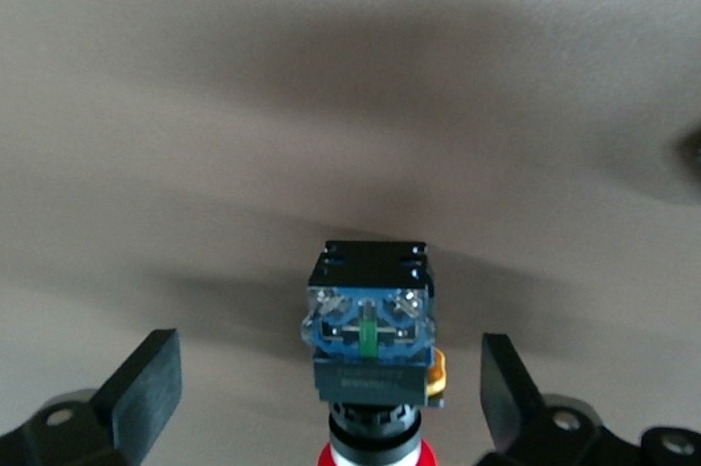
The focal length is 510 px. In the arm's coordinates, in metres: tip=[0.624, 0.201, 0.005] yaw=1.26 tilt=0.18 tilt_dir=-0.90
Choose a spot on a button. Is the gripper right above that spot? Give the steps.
Button: at (369, 335)
Where the gripper would land: (335, 344)
Gap right in the image ≈ 0.013 m
Gap up in the image ≈ 0.019 m
Image right, in the arm's axes = (cos(yaw), sin(yaw)) = (cos(1.26), sin(1.26)) = (0.306, 0.952)
Image up, in the arm's axes = (-sin(yaw), cos(yaw)) = (-0.952, 0.306)
Move = gap right × image right + gap up × image up = 0.013 × (0.306, 0.952) + 0.019 × (-0.952, 0.306) = (-0.014, 0.018) m
New position = tip + move = (0.624, 0.201) + (-0.014, 0.018) = (0.610, 0.219) m
Distance to move = √((-0.014)² + 0.018²) = 0.023 m
Lined up (within 0.02 m)? 0.023 ≥ 0.02, so no
